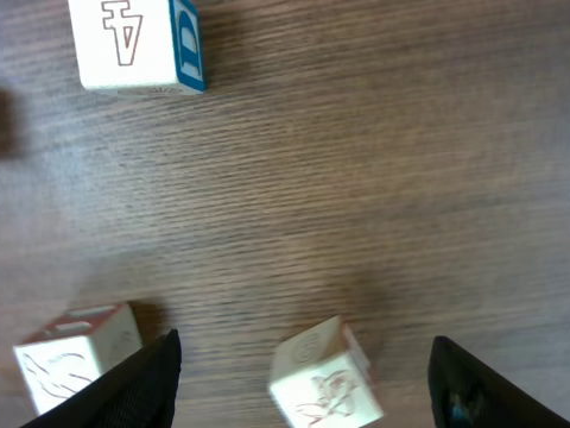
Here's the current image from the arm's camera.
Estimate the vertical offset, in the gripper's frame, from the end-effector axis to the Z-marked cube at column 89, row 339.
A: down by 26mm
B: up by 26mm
A
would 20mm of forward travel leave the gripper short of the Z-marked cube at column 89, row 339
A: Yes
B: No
A
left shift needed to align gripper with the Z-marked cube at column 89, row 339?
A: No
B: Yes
B
